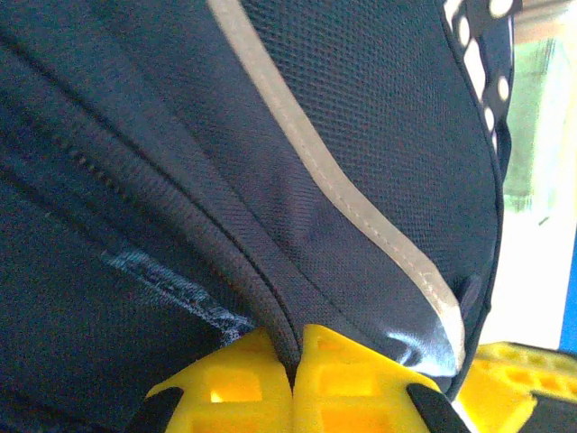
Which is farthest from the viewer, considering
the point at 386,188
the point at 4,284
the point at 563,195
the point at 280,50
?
the point at 563,195

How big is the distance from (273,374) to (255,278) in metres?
0.02

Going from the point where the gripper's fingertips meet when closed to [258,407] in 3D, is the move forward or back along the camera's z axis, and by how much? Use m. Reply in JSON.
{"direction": "back", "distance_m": 0.035}

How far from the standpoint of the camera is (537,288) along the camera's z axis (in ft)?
2.12

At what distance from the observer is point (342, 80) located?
0.347 ft

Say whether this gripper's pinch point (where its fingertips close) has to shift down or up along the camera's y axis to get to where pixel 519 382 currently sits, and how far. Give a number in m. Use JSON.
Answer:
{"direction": "down", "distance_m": 0.044}

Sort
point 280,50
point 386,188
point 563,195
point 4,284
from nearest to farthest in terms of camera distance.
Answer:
point 4,284, point 280,50, point 386,188, point 563,195

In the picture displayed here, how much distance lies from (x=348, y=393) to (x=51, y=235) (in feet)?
0.21

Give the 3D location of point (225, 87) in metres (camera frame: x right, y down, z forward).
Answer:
(-0.014, -0.028, 0.079)

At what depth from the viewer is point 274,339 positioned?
76 millimetres

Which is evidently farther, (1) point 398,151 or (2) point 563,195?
(2) point 563,195

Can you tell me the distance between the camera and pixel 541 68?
440 millimetres

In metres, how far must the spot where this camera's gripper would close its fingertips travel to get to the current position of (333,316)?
0.02

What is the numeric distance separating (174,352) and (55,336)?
0.03m

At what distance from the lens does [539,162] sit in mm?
474

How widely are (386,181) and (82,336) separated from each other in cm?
9.9

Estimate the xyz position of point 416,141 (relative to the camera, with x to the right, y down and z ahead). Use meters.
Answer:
(0.050, -0.029, 0.137)

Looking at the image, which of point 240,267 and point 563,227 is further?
point 563,227

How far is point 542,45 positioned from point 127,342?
0.56 m

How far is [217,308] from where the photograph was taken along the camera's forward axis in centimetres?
8.2

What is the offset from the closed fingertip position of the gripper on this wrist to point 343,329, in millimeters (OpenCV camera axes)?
(15, 0, 14)

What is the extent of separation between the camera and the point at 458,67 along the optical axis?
160mm

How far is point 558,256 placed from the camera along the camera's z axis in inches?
24.59

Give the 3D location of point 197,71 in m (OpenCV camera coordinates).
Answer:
(-0.019, -0.030, 0.074)

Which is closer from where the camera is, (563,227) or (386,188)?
(386,188)

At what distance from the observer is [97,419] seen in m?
0.08

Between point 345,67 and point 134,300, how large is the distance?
8.6 cm
